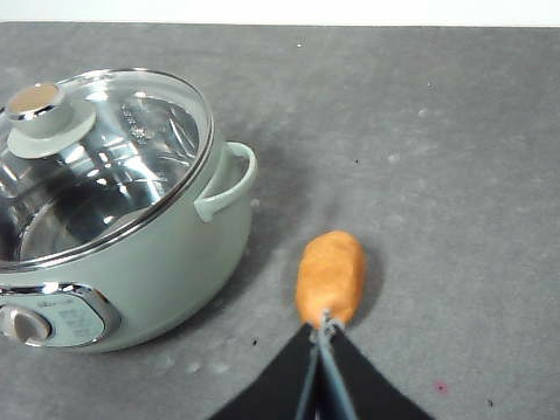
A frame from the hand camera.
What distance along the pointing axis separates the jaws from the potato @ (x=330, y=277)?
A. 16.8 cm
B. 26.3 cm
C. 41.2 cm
B.
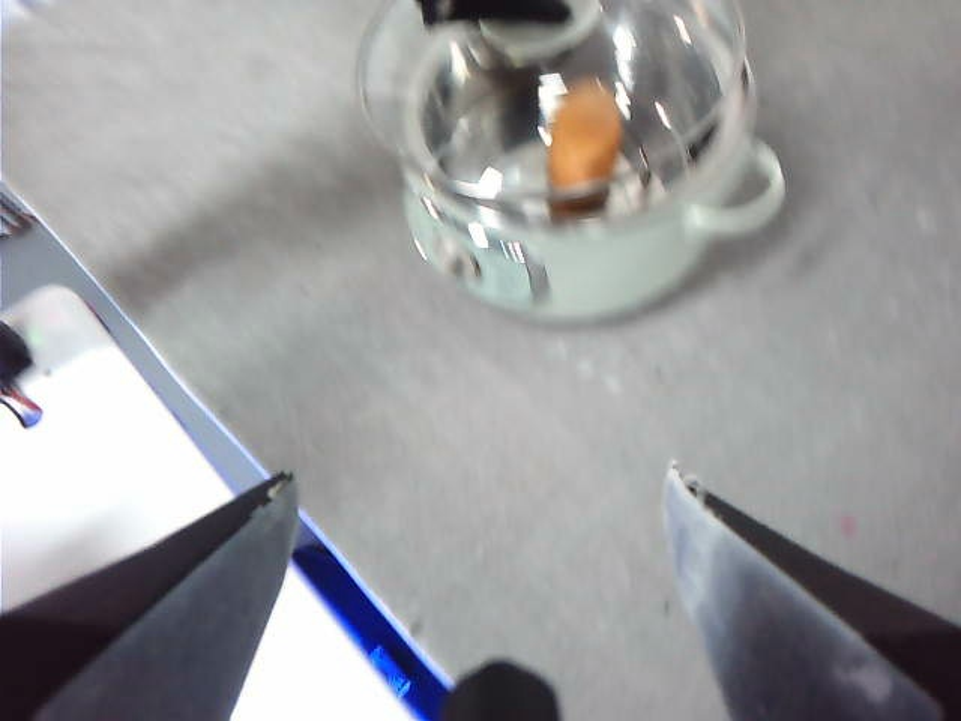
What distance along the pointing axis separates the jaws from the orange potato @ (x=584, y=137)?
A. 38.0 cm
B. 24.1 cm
A.
